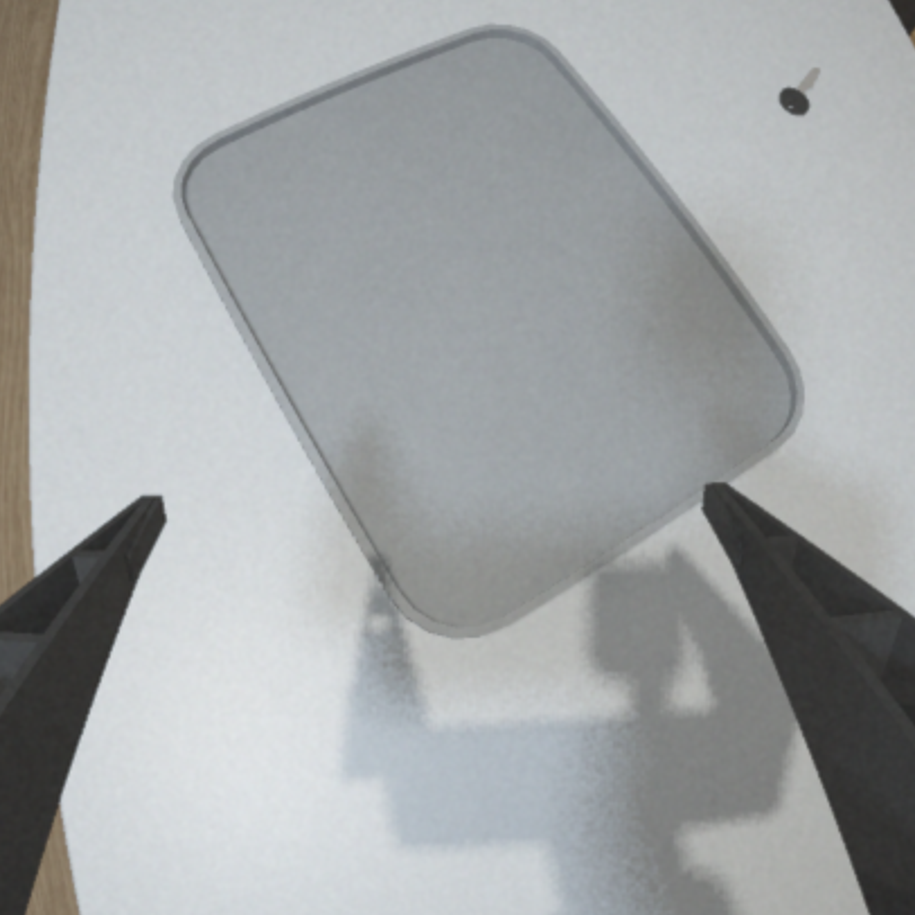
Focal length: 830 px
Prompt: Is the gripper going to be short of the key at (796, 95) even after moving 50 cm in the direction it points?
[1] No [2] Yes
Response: 1

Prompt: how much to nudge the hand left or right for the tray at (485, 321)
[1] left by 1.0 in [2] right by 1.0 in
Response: 2

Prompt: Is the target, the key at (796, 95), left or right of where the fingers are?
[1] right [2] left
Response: 1

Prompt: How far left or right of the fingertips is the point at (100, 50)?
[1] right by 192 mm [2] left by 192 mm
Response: 2

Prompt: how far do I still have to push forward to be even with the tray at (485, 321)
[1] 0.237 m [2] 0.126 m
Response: 1

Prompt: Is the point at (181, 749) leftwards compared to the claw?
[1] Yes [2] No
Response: 1

